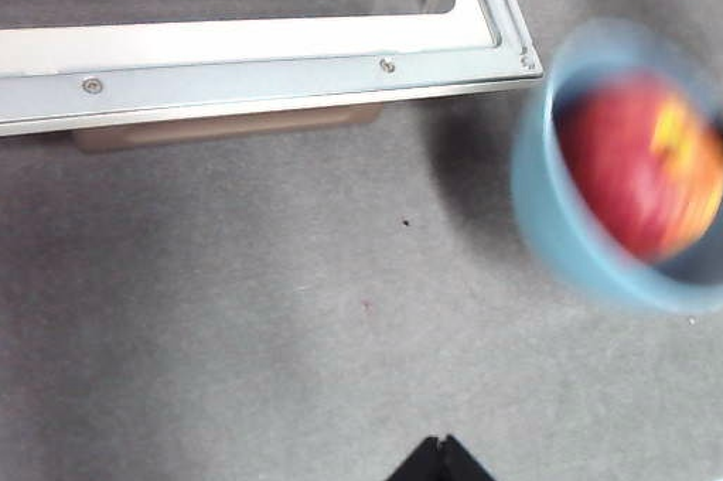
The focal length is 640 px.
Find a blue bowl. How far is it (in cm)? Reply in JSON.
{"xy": [703, 277], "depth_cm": 30.3}
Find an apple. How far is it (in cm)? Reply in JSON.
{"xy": [644, 157], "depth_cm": 27.9}
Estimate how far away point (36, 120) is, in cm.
23.0
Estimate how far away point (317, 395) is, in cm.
29.0
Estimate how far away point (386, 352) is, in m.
0.308
